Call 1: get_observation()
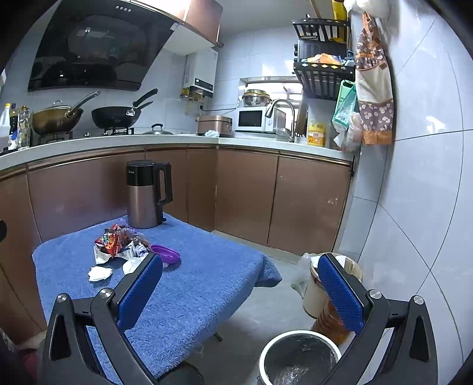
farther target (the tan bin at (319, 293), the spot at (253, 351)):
The tan bin at (319, 293).
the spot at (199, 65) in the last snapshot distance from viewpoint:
1326 mm.
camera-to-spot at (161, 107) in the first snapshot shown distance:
1303 mm.
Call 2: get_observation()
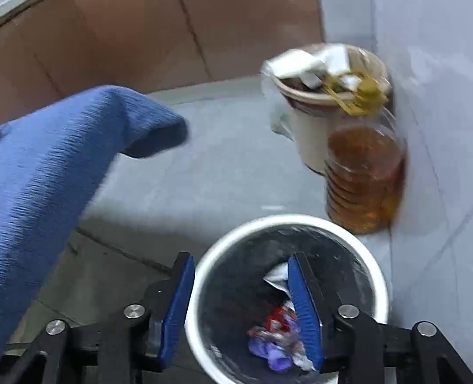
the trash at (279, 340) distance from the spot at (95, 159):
386 mm.
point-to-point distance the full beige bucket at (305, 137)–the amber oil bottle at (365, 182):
224 mm.
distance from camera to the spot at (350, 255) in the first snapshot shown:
829 mm.
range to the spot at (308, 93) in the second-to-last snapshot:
1236 mm.
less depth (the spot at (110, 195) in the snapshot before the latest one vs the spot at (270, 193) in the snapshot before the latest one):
The spot at (110, 195) in the snapshot before the latest one.
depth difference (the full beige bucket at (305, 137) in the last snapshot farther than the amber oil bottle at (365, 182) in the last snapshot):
183 mm.
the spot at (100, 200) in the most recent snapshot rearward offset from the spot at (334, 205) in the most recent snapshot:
355 mm.
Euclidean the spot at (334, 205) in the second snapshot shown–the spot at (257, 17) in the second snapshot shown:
658 mm.
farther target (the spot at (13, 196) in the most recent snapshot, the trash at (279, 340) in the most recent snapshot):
The trash at (279, 340) in the most recent snapshot.
